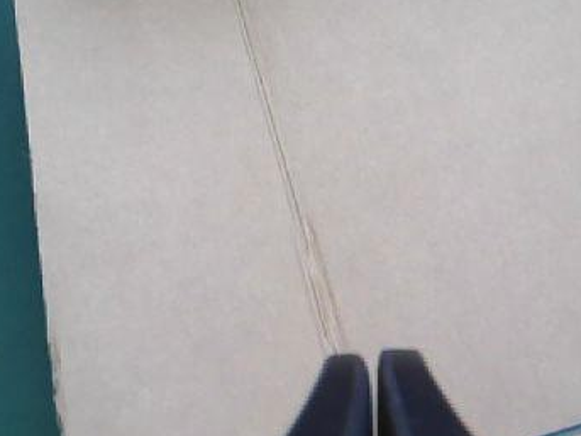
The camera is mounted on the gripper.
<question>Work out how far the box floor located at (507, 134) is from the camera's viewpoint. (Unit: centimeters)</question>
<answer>About 36.0 cm.</answer>
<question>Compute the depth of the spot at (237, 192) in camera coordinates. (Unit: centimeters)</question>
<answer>About 36.5 cm.</answer>
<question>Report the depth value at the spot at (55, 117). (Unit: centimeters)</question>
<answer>About 39.7 cm.</answer>
